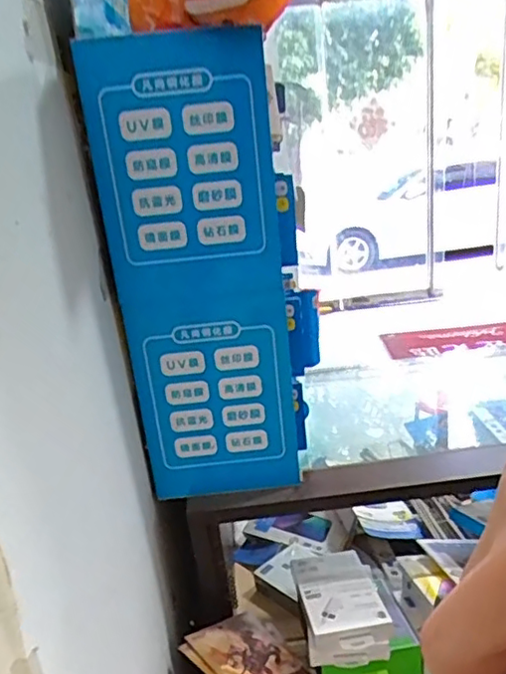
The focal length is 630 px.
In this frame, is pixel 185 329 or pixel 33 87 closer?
pixel 33 87

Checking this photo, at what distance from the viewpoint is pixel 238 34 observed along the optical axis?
72.6 centimetres

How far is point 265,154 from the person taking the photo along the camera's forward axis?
0.77 meters

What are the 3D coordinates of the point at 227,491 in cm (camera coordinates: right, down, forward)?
(-3.9, 23.0, 90.7)

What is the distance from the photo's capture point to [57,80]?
73.2 centimetres

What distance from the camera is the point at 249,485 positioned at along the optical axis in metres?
0.91

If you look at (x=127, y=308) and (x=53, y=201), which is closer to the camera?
(x=53, y=201)

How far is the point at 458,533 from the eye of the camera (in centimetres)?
103.6

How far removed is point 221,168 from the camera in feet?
2.54

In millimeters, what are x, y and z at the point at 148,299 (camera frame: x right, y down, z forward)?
(-135, -46, 829)

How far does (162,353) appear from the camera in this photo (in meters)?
0.85

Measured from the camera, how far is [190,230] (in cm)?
80.4

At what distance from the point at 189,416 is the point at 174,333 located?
12.0 centimetres

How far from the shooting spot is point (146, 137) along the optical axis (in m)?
0.77

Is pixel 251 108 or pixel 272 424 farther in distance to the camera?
pixel 272 424

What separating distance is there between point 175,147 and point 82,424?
346 millimetres

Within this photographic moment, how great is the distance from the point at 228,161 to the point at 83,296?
23.5cm

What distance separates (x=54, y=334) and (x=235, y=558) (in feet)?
2.42

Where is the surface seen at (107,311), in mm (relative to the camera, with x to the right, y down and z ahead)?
(-183, -30, 806)

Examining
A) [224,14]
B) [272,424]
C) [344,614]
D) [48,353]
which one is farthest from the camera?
[272,424]

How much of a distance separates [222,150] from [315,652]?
63.8 centimetres

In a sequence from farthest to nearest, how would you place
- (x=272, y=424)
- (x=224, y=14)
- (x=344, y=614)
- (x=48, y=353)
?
(x=272, y=424) → (x=344, y=614) → (x=224, y=14) → (x=48, y=353)

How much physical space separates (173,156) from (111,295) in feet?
0.61
